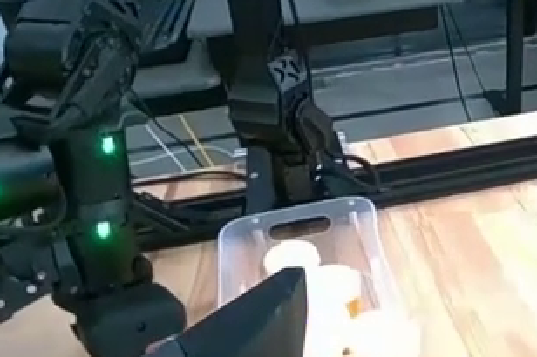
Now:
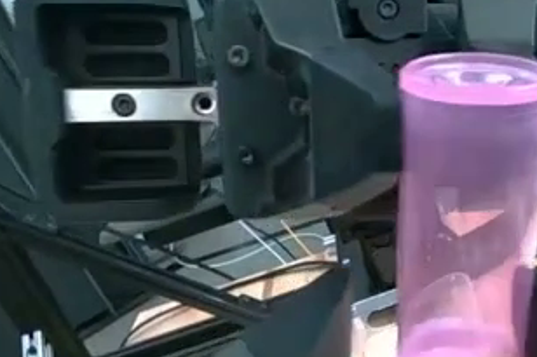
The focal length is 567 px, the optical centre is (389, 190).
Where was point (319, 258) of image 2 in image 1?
[227, 169]
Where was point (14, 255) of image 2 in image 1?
out of view
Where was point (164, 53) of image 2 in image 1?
moved
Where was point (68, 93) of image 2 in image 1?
moved
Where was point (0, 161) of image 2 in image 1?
out of view
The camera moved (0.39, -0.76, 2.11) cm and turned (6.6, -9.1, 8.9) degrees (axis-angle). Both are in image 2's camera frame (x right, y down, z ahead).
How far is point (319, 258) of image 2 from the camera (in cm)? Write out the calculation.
In image 1: (227, 169)
Lens distortion: small
With the camera's turn undone = (227, 169) rotated by (-6.6, 9.1, -8.9) degrees = (324, 252)
Parallax in y = 252 − 258 = -6 px, too small to triangulate
Depth by eye ≈ 77.3 cm
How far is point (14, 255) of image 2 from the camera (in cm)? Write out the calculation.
In image 1: out of view, so can't triangulate
Depth by eye ≈ 54.6 cm
